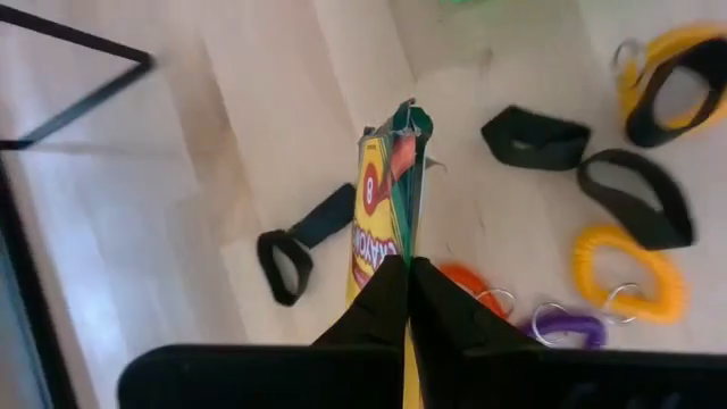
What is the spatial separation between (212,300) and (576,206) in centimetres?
29.1

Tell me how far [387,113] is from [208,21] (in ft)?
0.60

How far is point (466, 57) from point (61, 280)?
458 millimetres

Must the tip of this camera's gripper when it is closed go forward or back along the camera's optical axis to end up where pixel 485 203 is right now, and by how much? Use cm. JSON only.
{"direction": "forward", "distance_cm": 12.7}

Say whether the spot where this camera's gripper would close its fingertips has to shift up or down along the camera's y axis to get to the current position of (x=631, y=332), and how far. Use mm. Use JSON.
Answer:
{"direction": "down", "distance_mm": 53}

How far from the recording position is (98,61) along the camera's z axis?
14.06 inches

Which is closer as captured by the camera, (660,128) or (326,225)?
(660,128)

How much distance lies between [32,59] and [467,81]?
0.46m

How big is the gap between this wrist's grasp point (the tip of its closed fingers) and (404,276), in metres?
0.02

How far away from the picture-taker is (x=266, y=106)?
0.958ft

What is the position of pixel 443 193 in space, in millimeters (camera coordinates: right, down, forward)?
(51, -10, 246)

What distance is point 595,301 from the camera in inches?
8.34

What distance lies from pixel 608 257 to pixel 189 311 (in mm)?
331

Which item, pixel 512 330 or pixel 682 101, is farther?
pixel 682 101

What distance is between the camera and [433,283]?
8.6cm

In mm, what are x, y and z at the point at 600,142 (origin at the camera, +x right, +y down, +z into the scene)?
(135, -38, 210)

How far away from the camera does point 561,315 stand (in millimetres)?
221

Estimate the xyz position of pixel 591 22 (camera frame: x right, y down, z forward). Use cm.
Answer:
(13.0, -10.8, 21.1)

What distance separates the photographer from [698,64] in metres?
0.18

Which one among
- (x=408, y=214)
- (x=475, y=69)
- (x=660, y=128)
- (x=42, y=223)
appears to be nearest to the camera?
(x=408, y=214)

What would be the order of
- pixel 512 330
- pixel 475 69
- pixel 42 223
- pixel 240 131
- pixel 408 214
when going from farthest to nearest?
pixel 42 223
pixel 240 131
pixel 475 69
pixel 408 214
pixel 512 330

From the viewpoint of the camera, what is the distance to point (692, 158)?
0.645 feet

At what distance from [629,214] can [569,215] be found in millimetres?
31

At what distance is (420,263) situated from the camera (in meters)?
0.10

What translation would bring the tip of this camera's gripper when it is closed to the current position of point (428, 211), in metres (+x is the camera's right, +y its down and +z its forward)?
(0.032, -0.017, 0.140)

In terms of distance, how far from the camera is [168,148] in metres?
0.33

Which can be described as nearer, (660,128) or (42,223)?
(660,128)
